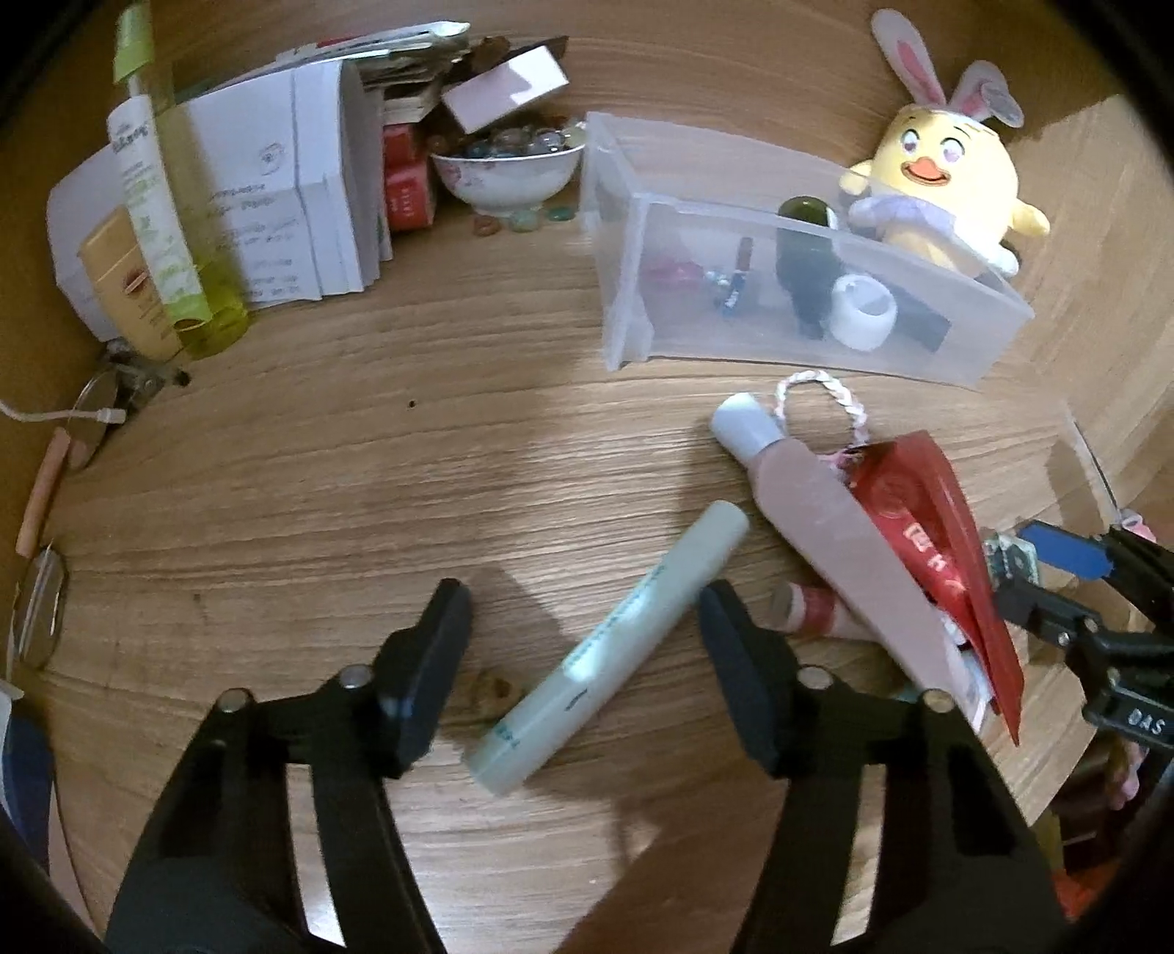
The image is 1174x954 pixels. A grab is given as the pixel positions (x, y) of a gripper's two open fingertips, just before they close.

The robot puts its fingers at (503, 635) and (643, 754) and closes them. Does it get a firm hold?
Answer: Yes

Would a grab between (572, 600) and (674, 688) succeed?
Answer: Yes

